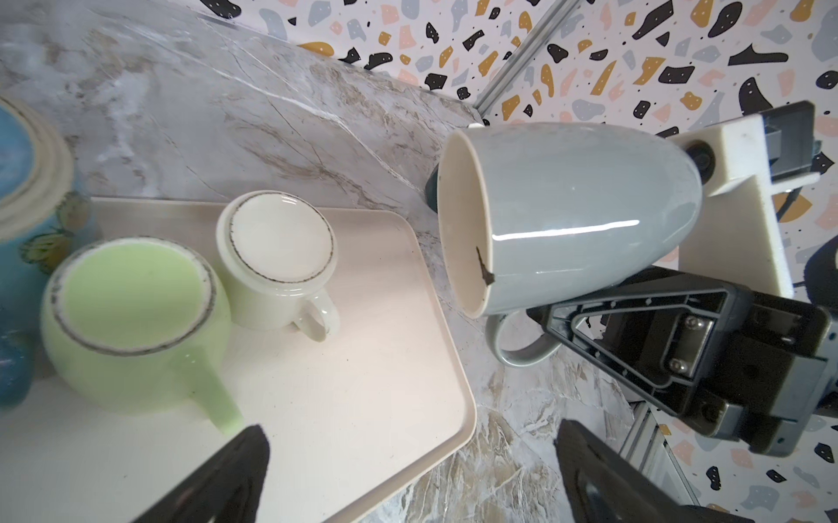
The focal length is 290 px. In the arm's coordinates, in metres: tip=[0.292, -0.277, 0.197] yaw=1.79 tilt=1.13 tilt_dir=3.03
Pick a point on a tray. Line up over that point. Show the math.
Tray: at (359, 404)
Where the gripper would land: (280, 455)
Offset right in the image ≈ 0.061 m
Offset up in the image ≈ 0.040 m
Image right, in the arm's axes = (cos(yaw), sin(yaw)) = (cos(1.79), sin(1.79)) = (-0.217, 0.976)
Image up, in the arm's axes = (-sin(yaw), cos(yaw)) = (-0.976, -0.217)
Move = offset right × image right + offset up × image up = 0.061 × (-0.217, 0.976) + 0.040 × (-0.976, -0.217) = (-0.052, 0.051) m
Goal = tip + move = (0.292, -0.277) + (-0.052, 0.051) = (0.240, -0.226) m
Distance to move = √((-0.052)² + 0.051²) = 0.073 m
Lined up before the move (within 0.02 m)? 0.073 ≥ 0.02, so no
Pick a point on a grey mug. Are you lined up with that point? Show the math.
Grey mug: at (565, 204)
Where the gripper would land: (280, 455)
Offset right in the image ≈ 0.030 m
Offset up in the image ≈ 0.068 m
Image right, in the arm's axes = (cos(yaw), sin(yaw)) = (cos(1.79), sin(1.79)) = (-0.217, 0.976)
Image up, in the arm's axes = (-sin(yaw), cos(yaw)) = (-0.976, -0.217)
Move = offset right × image right + offset up × image up = 0.030 × (-0.217, 0.976) + 0.068 × (-0.976, -0.217) = (-0.073, 0.015) m
Goal = tip + move = (0.292, -0.277) + (-0.073, 0.015) = (0.219, -0.262) m
Distance to move = √((-0.073)² + 0.015²) = 0.075 m
Lined up (within 0.02 m)? 0.075 ≥ 0.02, so no
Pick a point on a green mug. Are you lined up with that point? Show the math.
Green mug: at (135, 309)
Where the gripper would land: (280, 455)
Offset right in the image ≈ -0.096 m
Offset up in the image ≈ 0.050 m
Image right, in the arm's axes = (cos(yaw), sin(yaw)) = (cos(1.79), sin(1.79)) = (-0.217, 0.976)
Image up, in the arm's axes = (-sin(yaw), cos(yaw)) = (-0.976, -0.217)
Move = offset right × image right + offset up × image up = -0.096 × (-0.217, 0.976) + 0.050 × (-0.976, -0.217) = (-0.028, -0.105) m
Goal = tip + move = (0.292, -0.277) + (-0.028, -0.105) = (0.264, -0.382) m
Distance to move = √((-0.028)² + (-0.105)²) = 0.109 m
Lined up (within 0.02 m)? 0.109 ≥ 0.02, so no
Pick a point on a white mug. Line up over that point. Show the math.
White mug: at (275, 236)
Where the gripper would land: (280, 455)
Offset right in the image ≈ -0.050 m
Offset up in the image ≈ 0.121 m
Image right, in the arm's axes = (cos(yaw), sin(yaw)) = (cos(1.79), sin(1.79)) = (-0.217, 0.976)
Image up, in the arm's axes = (-sin(yaw), cos(yaw)) = (-0.976, -0.217)
Move = offset right × image right + offset up × image up = -0.050 × (-0.217, 0.976) + 0.121 × (-0.976, -0.217) = (-0.107, -0.075) m
Goal = tip + move = (0.292, -0.277) + (-0.107, -0.075) = (0.185, -0.352) m
Distance to move = √((-0.107)² + (-0.075)²) = 0.131 m
Lined up before the move (within 0.02 m)? 0.131 ≥ 0.02, so no
